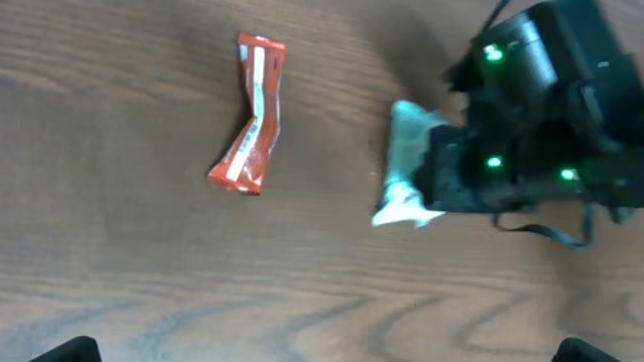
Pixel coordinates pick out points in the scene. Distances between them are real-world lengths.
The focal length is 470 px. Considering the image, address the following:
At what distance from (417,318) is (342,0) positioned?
36.1cm

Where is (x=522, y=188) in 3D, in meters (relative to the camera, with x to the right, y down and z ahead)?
(0.138, 0.006, 0.321)

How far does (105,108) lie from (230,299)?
0.680ft

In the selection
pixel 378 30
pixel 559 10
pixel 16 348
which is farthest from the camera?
pixel 378 30

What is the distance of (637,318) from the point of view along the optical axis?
559 millimetres

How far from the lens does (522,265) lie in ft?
1.724

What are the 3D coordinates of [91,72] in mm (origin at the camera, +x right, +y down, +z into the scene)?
(-212, -99, 432)

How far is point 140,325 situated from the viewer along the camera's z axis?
1.274 feet

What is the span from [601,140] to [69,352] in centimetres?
27.1

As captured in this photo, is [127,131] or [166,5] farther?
[166,5]

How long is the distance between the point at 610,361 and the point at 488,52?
0.777 feet

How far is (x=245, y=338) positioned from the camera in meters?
0.412

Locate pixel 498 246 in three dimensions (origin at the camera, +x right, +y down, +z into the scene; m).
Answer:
(0.199, 0.074, 0.522)

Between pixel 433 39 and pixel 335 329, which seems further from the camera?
pixel 433 39

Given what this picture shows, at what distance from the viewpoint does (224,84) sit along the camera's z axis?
1.541ft

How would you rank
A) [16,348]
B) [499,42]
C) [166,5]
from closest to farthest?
[499,42] < [16,348] < [166,5]

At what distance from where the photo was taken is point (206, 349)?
1.310 feet

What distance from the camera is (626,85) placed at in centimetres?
26.5

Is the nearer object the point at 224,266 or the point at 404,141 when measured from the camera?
the point at 224,266

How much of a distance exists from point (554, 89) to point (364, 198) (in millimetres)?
244

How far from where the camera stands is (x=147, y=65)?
45.0cm

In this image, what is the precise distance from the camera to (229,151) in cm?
45.2

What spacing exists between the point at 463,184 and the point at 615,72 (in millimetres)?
134
